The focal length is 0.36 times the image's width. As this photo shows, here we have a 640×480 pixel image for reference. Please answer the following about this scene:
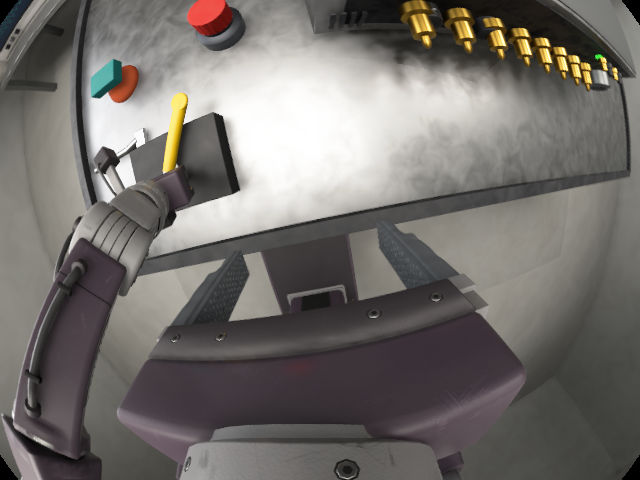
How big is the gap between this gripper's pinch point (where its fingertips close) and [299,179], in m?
0.286

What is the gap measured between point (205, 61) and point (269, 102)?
0.599 ft

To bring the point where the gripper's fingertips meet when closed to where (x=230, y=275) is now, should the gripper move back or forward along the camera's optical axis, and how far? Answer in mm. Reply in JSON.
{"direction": "back", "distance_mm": 33}

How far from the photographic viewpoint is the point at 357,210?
465 millimetres

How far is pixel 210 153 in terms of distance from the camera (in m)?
0.367

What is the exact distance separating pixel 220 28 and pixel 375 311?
1.627 feet

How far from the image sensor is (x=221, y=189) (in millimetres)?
391

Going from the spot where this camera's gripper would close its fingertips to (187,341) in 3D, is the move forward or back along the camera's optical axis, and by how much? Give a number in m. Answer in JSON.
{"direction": "back", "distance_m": 0.118}

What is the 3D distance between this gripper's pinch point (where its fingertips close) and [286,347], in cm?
12.7

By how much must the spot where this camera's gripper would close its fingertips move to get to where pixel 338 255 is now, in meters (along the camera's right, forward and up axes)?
(0.089, 0.830, -0.060)

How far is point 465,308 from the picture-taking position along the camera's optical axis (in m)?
0.057

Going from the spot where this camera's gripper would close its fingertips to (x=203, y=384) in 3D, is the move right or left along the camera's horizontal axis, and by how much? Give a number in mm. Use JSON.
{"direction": "left", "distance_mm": 23}

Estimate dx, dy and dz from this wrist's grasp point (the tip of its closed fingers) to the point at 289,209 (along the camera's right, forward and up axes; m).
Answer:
(-0.053, 0.275, 0.069)

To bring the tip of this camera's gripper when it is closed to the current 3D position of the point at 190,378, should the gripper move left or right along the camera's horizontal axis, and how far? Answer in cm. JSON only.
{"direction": "left", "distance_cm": 2.9}

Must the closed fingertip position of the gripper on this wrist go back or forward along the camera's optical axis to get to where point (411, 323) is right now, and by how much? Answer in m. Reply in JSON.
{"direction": "back", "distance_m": 0.127}

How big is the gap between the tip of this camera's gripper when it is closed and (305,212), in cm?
28.6

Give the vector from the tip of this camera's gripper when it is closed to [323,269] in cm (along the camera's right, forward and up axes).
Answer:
(2.3, 85.2, -12.5)

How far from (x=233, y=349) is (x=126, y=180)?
59.7 centimetres

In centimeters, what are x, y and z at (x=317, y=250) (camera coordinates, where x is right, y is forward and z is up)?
(-1.1, 100.4, -4.5)

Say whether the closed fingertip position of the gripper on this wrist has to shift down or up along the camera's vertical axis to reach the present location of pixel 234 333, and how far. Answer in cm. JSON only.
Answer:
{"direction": "down", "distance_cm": 2.3}
